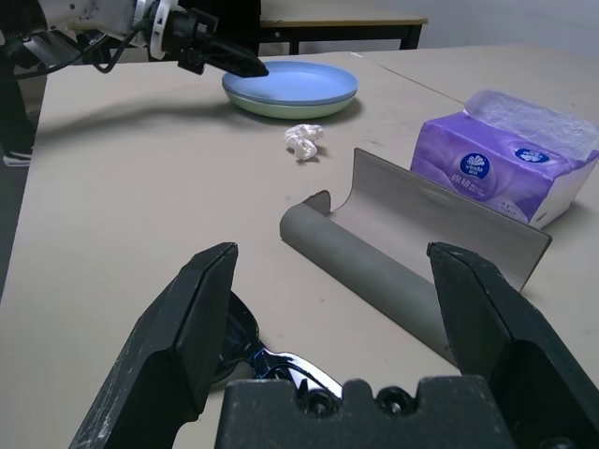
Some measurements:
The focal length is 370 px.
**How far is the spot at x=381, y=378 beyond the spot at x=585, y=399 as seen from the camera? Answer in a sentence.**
The spot at x=381, y=378 is farther by 5.1 inches.

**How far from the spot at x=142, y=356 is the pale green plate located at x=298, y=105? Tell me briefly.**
Roughly 16.2 inches in a straight line.

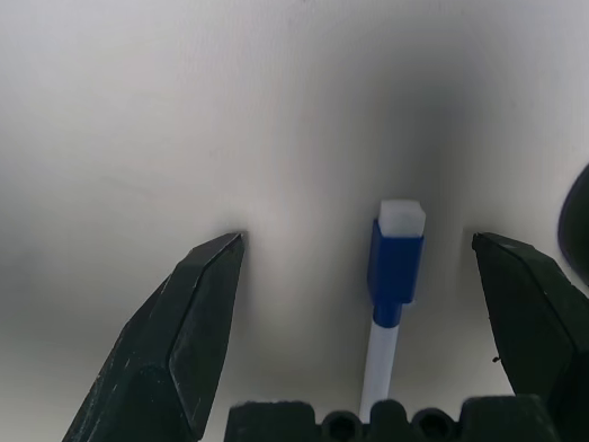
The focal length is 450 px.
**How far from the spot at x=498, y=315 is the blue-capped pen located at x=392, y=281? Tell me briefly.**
Roughly 1.3 inches in a straight line.

